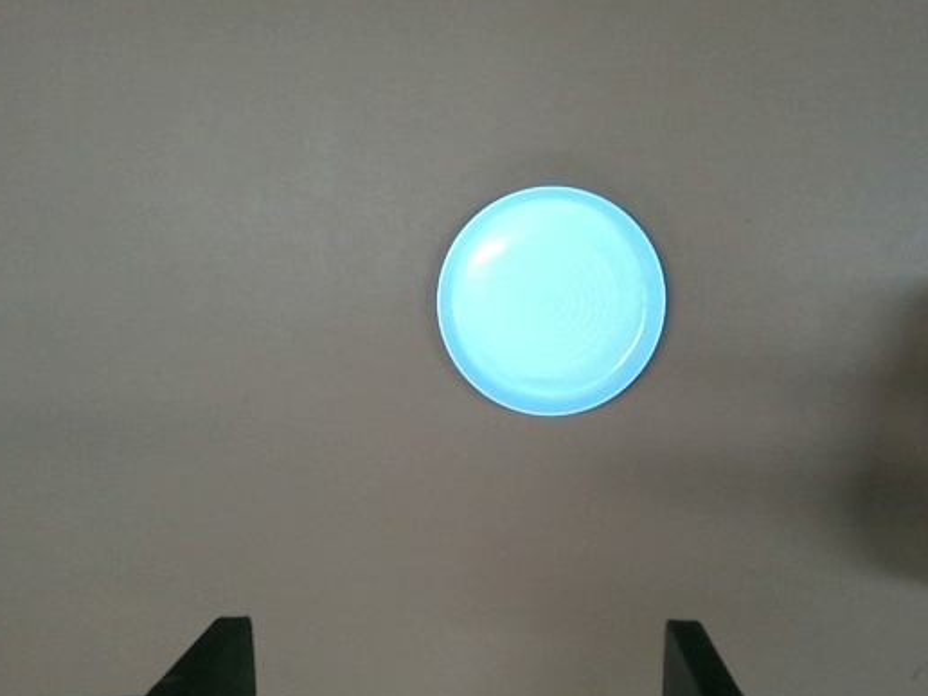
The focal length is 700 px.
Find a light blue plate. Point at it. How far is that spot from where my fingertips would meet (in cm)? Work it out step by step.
Where the fingertips would meet: at (458, 659), depth ~ 16.4 cm
Light blue plate: at (553, 301), depth ~ 57.8 cm
Forward = object depth - fingertip depth = 57.8 - 16.4 = 41.4 cm
Right of the fingertips ~ 5.2 cm
Down from the fingertips ~ -14.1 cm
Straight-line distance = sqrt(forward**2 + right**2 + down**2) = sqrt(41.4**2 + 5.2**2 + (-14.1)**2) = 44.0 cm
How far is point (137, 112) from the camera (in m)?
0.587
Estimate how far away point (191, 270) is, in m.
0.605
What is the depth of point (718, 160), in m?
0.555
